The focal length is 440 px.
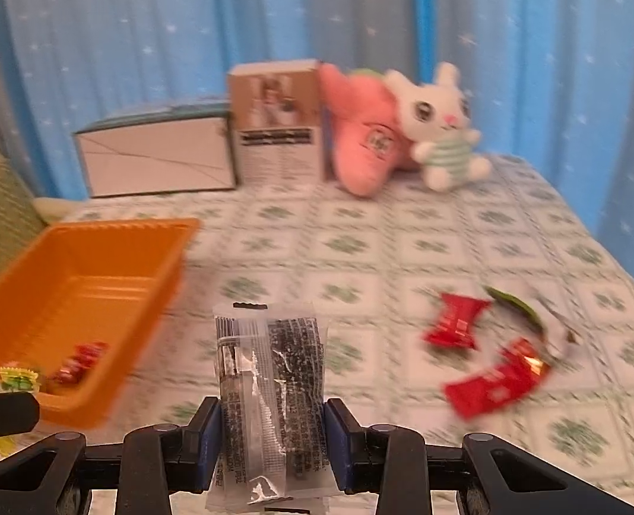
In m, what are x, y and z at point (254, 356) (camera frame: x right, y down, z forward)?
(-0.021, 0.033, 0.145)

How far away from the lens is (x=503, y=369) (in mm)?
319

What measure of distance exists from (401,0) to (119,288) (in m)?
0.675

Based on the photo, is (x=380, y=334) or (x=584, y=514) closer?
(x=584, y=514)

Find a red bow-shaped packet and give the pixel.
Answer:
(455,319)

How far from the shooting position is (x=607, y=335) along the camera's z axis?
374 mm

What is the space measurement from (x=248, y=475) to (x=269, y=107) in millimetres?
600

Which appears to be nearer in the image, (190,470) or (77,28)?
(190,470)

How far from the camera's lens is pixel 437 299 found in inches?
17.23

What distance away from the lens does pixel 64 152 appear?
1.266 m

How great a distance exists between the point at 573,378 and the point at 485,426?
0.352 feet

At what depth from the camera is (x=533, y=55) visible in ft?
2.389

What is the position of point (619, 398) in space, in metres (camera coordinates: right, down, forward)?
(0.269, 0.113, 0.307)

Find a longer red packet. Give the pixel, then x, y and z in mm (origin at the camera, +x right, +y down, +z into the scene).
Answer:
(494, 385), at (136, 93, 308)

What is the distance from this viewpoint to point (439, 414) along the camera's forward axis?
0.318m

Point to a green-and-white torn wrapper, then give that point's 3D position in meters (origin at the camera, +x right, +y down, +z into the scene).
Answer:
(529, 316), at (0.203, 0.051, 0.385)

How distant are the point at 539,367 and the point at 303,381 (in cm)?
27.4

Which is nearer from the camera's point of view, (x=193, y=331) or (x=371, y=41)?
(x=193, y=331)

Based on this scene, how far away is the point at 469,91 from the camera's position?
770mm

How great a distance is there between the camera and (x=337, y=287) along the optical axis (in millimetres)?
462
